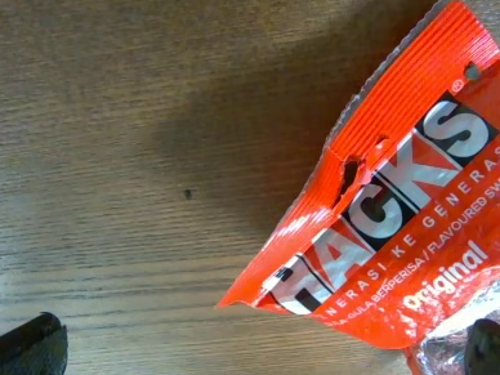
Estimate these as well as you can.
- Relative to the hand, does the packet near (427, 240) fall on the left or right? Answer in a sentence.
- To center on the packet near (427, 240), the arm must translate right.
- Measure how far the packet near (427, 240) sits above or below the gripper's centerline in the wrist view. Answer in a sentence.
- In the gripper's frame, the packet near (427, 240) sits relative to its pointing line, up or down, at 1 millimeter up.
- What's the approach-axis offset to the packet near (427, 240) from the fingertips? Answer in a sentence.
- Along the gripper's pointing direction, the packet near (427, 240) lies ahead of the fingertips by 41 millimeters.
